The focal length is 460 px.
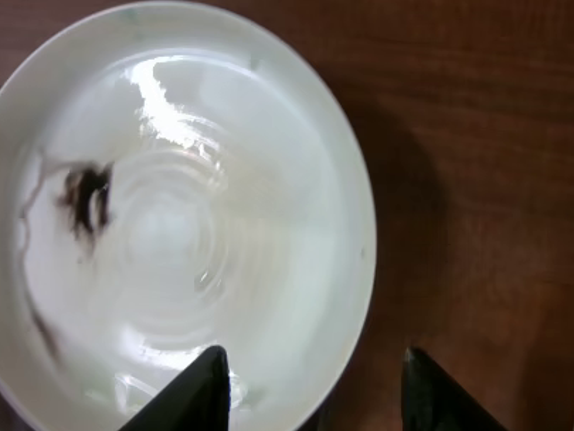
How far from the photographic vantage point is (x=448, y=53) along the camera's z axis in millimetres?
196

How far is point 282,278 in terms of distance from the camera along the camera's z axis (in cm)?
18.8

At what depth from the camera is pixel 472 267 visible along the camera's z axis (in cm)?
18.2

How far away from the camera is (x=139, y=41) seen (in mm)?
189

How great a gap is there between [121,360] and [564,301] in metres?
0.18

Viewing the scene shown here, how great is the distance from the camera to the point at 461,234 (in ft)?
0.61

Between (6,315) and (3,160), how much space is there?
68 mm

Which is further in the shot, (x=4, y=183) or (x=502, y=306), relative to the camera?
(x=4, y=183)

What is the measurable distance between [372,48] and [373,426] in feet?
0.53

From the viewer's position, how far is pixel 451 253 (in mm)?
185

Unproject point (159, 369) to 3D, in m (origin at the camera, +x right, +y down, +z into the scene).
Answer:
(-0.053, 0.065, 0.200)

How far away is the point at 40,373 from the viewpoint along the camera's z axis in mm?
208

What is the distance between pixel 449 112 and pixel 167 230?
13.3 cm

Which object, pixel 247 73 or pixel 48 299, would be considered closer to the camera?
pixel 247 73

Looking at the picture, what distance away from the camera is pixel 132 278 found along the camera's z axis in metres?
0.21

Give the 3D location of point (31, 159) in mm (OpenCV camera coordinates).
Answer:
(-113, -25, 209)

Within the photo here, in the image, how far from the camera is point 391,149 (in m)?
0.20

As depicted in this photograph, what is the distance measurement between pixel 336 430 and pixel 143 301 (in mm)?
97

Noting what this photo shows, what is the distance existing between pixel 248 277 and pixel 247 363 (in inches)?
1.36

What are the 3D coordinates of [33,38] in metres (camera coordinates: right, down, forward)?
(-0.133, -0.093, 0.246)

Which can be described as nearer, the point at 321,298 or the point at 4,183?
the point at 321,298
